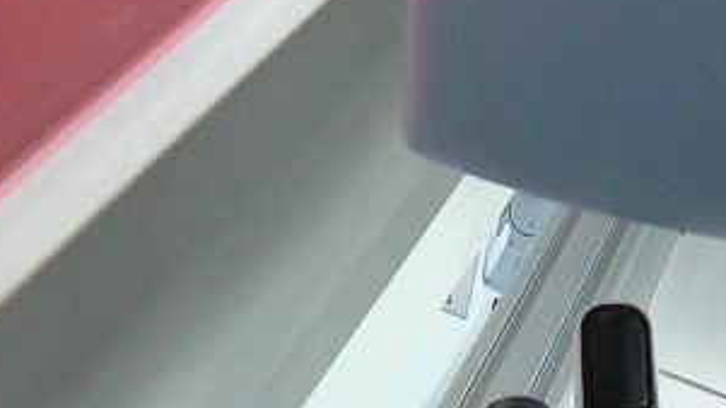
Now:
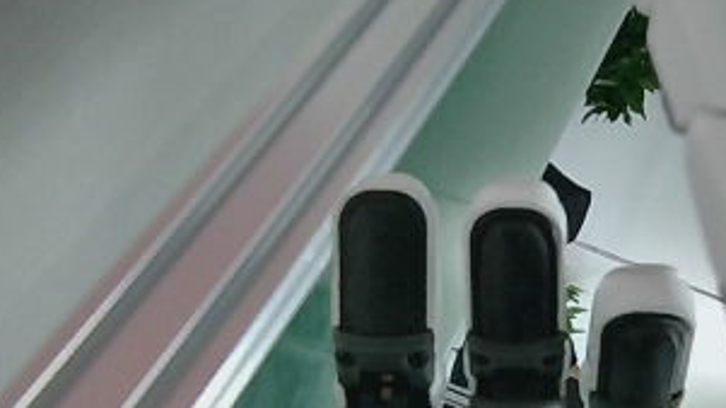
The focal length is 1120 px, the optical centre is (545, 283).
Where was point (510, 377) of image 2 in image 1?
moved
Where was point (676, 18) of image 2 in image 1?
moved
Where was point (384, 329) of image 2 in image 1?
moved
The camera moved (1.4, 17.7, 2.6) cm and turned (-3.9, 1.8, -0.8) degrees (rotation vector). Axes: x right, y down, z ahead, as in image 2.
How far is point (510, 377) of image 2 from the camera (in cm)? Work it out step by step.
Match in image 1: it moved, so can't triangulate
Depth ≈ 20.1 cm
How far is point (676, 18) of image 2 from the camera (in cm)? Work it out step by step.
Match in image 1: it moved, so can't triangulate
Depth ≈ 11.4 cm
